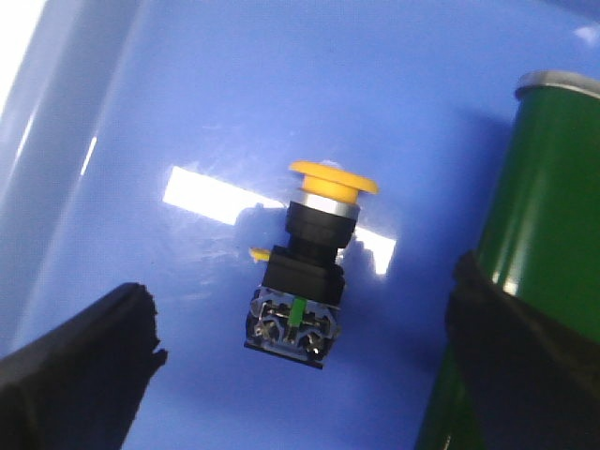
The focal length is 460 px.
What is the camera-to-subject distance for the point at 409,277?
0.21 meters

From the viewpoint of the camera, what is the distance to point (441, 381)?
0.508 feet

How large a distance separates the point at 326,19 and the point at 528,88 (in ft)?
0.33

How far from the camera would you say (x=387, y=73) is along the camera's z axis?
0.22 m

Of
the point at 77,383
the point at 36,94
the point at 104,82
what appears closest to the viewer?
the point at 77,383

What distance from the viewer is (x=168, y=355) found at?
0.21 m

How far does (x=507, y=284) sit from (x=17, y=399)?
13.5 cm

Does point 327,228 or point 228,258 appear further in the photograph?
point 228,258

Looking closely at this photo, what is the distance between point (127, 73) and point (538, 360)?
201 millimetres

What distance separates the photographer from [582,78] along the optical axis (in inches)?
5.98

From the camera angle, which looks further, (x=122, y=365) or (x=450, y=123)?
(x=450, y=123)

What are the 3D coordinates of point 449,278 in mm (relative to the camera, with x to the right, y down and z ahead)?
(68, 34, 212)

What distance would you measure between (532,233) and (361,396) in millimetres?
107

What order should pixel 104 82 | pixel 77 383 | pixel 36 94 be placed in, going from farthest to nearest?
pixel 104 82, pixel 36 94, pixel 77 383

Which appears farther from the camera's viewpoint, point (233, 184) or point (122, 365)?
point (233, 184)

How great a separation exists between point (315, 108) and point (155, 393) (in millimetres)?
148

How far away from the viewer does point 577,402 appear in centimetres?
6.8

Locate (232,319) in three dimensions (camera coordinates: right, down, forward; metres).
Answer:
(-0.031, 0.052, 0.209)

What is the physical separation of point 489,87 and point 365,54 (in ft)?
0.20

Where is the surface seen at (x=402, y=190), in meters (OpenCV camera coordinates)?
(0.048, -0.006, 0.216)

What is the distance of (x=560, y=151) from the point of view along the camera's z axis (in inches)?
5.93

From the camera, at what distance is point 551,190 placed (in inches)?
5.91

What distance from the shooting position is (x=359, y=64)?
22.0 centimetres
